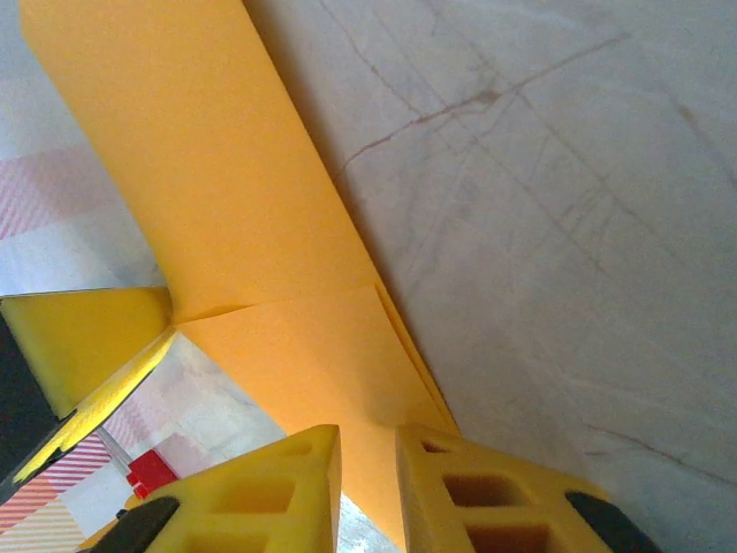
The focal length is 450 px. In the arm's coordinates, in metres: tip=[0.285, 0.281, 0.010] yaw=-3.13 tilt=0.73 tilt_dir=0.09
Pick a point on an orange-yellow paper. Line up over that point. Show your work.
Orange-yellow paper: pixel (173, 89)
Where the gripper would land: (382, 438)
Offset right in the picture ~ -0.051 m
Offset up in the picture ~ 0.065 m
Picture right, in the arm's axes = (cos(yaw), sin(yaw)) = (cos(-3.13), sin(-3.13)) = (-1.000, -0.012)
Picture up, in the arm's axes = (-sin(yaw), cos(yaw)) = (0.012, -1.000)
Move = offset right * picture right + offset up * picture up = -0.051 * (-1.000, -0.012) + 0.065 * (0.012, -1.000) = (0.052, -0.064) m
Goal = tip + move = (0.285, 0.281) + (0.052, -0.064) = (0.337, 0.217) m
Distance to move = sqrt(0.052**2 + (-0.064)**2) = 0.082 m
Lined up before moving (within 0.02 m)? 0.082 >= 0.02, so no
